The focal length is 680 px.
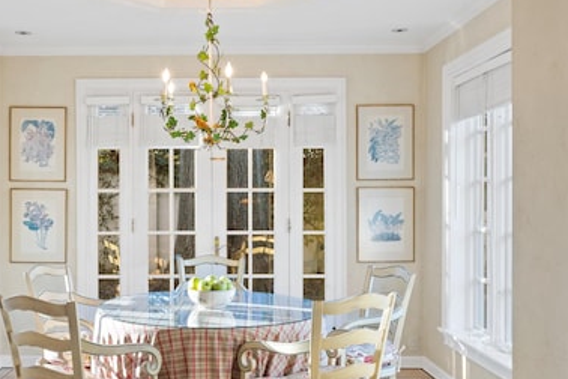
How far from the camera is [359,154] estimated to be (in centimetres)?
560

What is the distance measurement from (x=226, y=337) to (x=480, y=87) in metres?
2.46

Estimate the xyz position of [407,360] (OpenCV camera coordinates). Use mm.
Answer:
(989, 1378, 5565)

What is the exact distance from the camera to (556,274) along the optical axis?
1.76m

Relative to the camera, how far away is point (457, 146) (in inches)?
198

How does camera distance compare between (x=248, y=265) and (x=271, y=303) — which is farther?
(x=248, y=265)

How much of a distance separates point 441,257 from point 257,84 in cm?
196

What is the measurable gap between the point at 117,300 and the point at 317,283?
210 centimetres

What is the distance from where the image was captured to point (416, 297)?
562 centimetres

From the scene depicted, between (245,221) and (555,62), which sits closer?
(555,62)

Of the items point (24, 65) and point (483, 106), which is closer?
point (483, 106)

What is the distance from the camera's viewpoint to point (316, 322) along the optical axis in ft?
9.19

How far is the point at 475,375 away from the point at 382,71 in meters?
2.46

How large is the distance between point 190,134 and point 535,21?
6.44ft

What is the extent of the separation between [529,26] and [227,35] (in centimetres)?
351

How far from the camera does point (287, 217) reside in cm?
556

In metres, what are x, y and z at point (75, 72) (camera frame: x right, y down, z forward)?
(-1.70, -0.95, 5.40)

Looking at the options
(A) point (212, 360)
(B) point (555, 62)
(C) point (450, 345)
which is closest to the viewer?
(B) point (555, 62)

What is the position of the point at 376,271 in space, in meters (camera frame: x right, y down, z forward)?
(0.58, 0.52, 4.37)

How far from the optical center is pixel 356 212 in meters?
5.59

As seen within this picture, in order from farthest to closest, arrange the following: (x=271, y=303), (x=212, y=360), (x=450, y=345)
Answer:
(x=450, y=345) > (x=271, y=303) > (x=212, y=360)

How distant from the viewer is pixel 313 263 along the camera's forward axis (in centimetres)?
558

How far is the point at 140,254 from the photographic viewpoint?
17.8 feet
